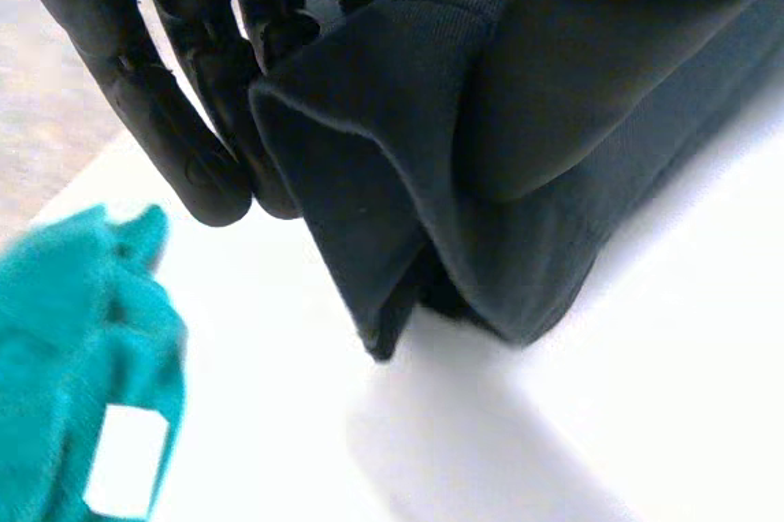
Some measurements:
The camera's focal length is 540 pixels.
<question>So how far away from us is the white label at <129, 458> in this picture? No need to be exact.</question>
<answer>27 cm</answer>
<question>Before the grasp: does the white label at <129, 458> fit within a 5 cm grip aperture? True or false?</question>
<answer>True</answer>
